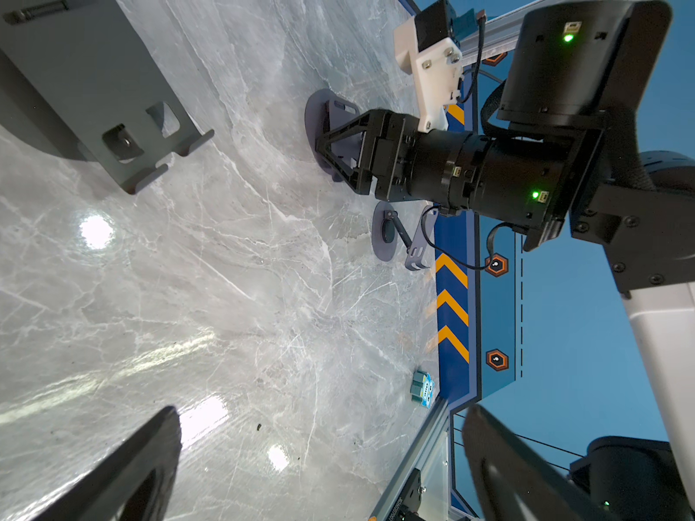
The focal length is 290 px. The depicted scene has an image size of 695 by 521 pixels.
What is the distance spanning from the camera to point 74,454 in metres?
0.14

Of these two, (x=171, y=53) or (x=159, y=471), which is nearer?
(x=159, y=471)

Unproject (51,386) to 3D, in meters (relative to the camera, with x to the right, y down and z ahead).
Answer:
(-0.148, 0.059, 0.135)

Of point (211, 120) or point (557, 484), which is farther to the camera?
point (211, 120)

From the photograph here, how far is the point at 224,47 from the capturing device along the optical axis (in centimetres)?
21.0

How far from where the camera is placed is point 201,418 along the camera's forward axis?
0.20 m

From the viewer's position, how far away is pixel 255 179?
0.24 metres

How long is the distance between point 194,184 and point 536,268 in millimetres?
622

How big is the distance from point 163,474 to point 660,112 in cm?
71.3

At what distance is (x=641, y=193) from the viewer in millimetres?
183

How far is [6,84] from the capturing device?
0.12 meters

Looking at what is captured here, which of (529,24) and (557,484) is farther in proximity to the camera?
(529,24)

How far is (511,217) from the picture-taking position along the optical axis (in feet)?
0.75

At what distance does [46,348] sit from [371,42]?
44.6 centimetres

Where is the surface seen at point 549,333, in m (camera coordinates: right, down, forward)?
(0.388, 0.132, 0.603)

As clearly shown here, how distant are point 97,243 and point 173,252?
0.04 meters

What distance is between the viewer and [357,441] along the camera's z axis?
1.261 feet

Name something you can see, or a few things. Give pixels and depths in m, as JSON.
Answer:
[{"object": "dark grey stand", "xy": [97, 90], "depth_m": 0.131}]
